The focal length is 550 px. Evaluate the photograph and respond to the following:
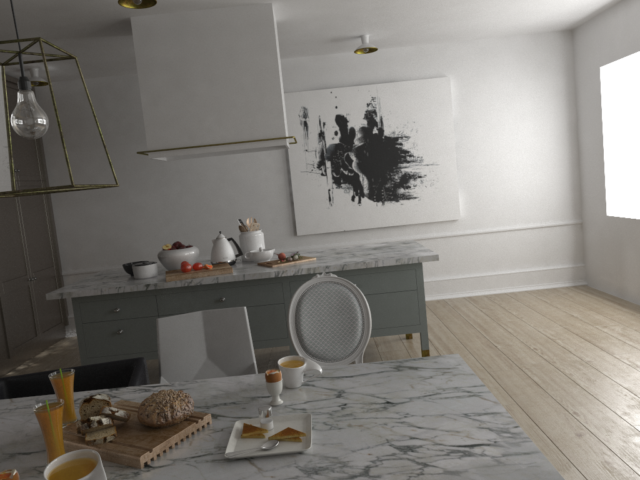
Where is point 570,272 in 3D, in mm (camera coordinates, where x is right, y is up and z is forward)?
(2390, -313, 5293)

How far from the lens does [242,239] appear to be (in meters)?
3.85

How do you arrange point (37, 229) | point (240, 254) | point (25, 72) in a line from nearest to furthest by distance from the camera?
point (240, 254)
point (25, 72)
point (37, 229)

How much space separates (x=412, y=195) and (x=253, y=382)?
3624 millimetres

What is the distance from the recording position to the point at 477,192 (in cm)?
523

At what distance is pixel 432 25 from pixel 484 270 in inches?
90.2

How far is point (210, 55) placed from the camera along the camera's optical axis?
139 inches

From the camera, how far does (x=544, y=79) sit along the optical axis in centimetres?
513

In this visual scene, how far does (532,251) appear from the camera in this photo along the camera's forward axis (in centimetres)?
529

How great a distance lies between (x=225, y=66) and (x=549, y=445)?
9.19 feet

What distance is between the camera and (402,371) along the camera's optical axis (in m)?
1.81

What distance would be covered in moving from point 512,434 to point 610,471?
115cm

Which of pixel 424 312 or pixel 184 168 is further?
pixel 184 168

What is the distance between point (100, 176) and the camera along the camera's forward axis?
517cm

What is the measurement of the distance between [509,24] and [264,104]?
2.42 metres

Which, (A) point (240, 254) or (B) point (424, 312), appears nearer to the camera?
(B) point (424, 312)

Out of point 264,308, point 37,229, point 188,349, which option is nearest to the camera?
point 188,349

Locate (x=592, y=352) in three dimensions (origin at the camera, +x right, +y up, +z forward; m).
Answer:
(1.70, -0.70, 3.45)

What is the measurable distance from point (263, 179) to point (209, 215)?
613mm

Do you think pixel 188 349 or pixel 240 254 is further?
pixel 240 254

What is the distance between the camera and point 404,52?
5.09 metres

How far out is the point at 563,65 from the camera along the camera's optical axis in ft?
16.8

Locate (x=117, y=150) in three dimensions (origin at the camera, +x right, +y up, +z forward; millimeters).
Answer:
(-1880, 828, 5153)
